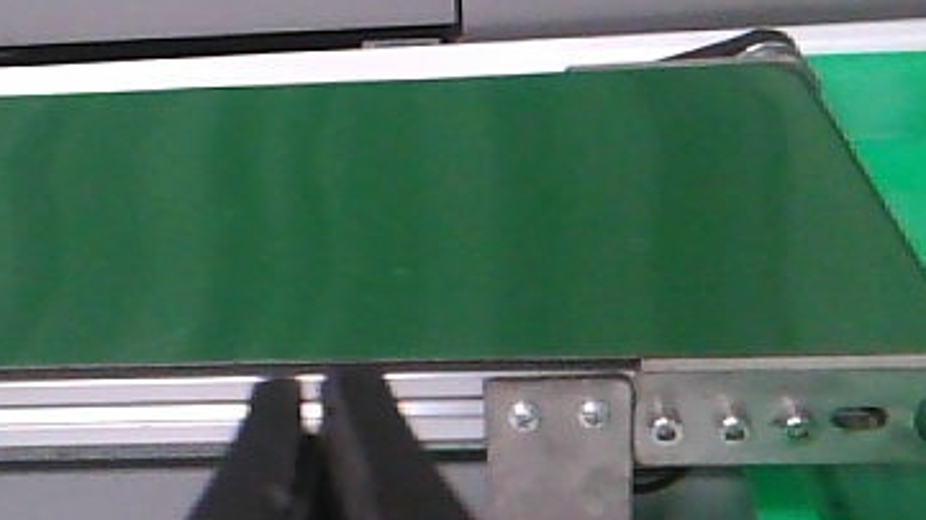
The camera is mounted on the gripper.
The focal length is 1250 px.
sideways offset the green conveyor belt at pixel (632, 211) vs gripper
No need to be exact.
Right 9 centimeters.
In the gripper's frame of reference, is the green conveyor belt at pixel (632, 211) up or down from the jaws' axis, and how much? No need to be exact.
Down 7 centimeters.
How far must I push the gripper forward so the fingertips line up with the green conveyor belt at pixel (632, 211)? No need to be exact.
21 centimeters.
